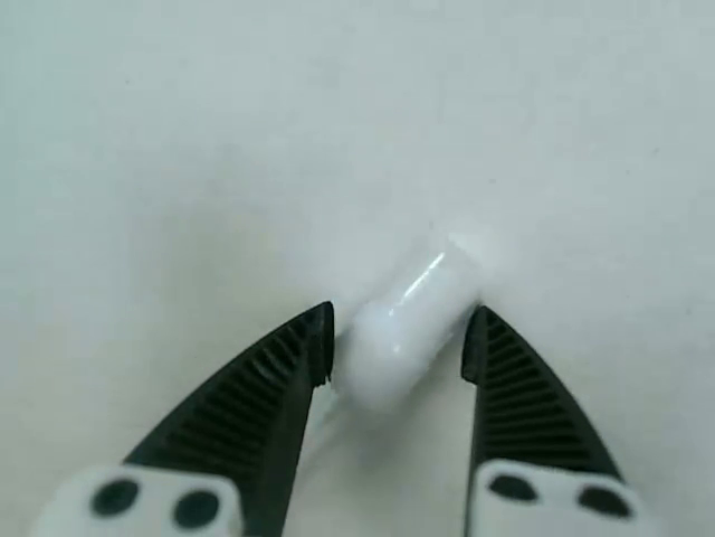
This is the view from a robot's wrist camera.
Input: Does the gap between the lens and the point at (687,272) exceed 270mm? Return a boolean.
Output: False
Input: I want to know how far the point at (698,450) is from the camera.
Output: 13.5cm.
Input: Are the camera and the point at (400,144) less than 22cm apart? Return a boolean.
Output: True
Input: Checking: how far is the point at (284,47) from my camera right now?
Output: 13.4cm.
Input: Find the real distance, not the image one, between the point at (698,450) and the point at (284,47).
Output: 15.4cm.
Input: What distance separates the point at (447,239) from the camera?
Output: 13.5cm.
